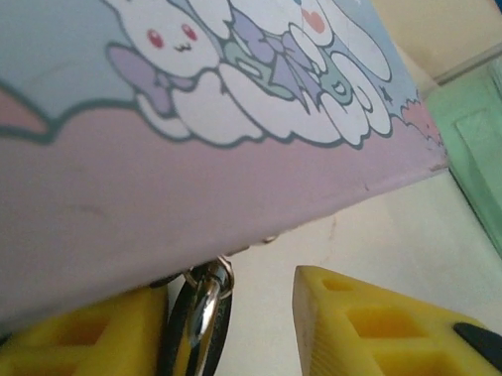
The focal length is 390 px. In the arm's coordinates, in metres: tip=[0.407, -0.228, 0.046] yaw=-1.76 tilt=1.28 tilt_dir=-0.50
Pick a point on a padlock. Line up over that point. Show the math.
Padlock: pixel (203, 313)
Where the gripper would land: (230, 284)
Offset right in the image ≈ -0.008 m
Offset up in the image ≈ -0.009 m
Image right, in the arm's axes = (cos(yaw), sin(yaw)) = (cos(-1.76), sin(-1.76)) = (-0.188, -0.982)
Image up, in the arm's axes = (-sin(yaw), cos(yaw)) = (0.982, -0.188)
Move = offset right * image right + offset up * image up = -0.008 * (-0.188, -0.982) + (-0.009) * (0.982, -0.188) = (-0.007, 0.010) m
New position = tip + move = (0.407, -0.228) + (-0.007, 0.010) = (0.400, -0.218) m
Distance to move = sqrt((-0.007)^2 + 0.010^2) = 0.012 m
Lined up to begin with (within 0.02 m)? 0.012 < 0.02, so yes
